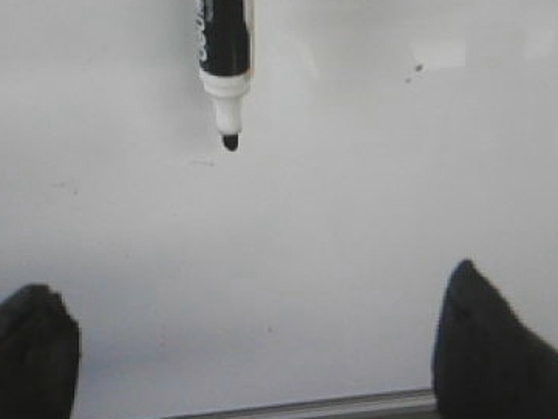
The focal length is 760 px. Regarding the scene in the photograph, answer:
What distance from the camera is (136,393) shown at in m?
0.345

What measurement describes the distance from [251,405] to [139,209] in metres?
0.143

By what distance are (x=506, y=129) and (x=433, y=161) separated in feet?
0.085

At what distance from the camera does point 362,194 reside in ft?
0.887

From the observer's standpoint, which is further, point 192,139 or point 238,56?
point 192,139

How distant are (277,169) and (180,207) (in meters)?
0.037

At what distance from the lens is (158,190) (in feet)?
0.844

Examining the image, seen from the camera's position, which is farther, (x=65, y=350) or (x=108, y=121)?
(x=108, y=121)

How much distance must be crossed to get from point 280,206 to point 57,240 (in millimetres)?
80

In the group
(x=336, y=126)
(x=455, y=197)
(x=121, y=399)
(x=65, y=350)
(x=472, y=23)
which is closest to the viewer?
(x=65, y=350)

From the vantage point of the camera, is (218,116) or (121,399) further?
(121,399)

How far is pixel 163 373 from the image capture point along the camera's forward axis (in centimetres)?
33.5

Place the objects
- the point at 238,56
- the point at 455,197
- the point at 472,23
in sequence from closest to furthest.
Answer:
1. the point at 238,56
2. the point at 472,23
3. the point at 455,197

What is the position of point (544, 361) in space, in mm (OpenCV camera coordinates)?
(31, 18, 92)

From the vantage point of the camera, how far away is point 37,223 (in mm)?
261

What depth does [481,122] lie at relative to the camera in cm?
25.4

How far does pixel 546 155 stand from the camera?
0.268 m

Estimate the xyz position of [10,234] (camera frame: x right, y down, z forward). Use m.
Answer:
(-0.094, 0.009, 0.263)

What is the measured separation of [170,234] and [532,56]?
136mm

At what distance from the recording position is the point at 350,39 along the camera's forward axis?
0.734 ft

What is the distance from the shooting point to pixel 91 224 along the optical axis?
0.869 ft

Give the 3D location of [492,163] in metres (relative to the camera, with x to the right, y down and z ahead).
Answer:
(0.075, -0.016, 0.268)

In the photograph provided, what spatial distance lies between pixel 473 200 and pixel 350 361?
10.6cm
